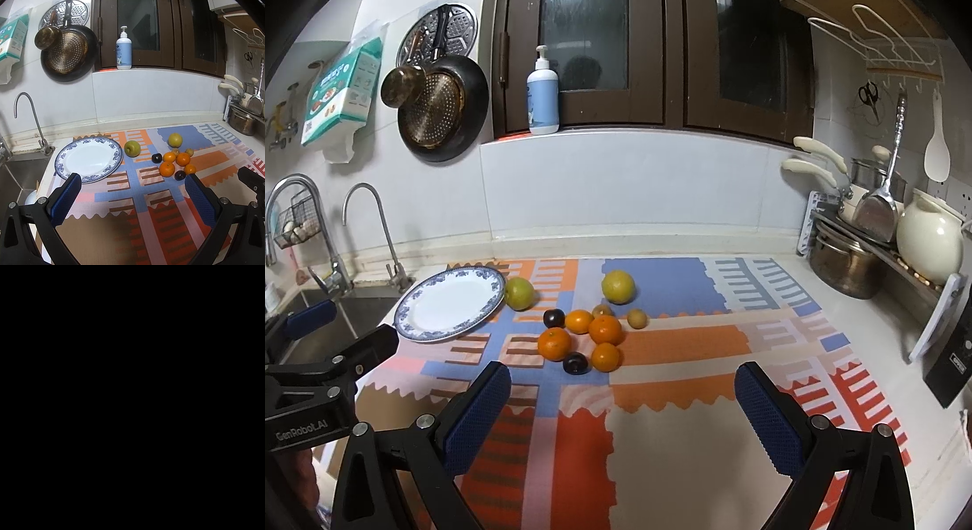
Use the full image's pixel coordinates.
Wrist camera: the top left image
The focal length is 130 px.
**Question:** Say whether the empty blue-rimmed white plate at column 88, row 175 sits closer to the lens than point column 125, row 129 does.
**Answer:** Yes

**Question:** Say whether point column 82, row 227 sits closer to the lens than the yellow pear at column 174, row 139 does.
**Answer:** Yes

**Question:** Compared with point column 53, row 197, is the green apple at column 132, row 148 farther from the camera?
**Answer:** Yes

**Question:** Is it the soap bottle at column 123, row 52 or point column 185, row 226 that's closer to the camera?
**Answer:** Point column 185, row 226

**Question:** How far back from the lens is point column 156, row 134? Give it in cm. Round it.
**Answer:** 49 cm

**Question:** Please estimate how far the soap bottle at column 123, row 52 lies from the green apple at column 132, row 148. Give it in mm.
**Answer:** 351 mm

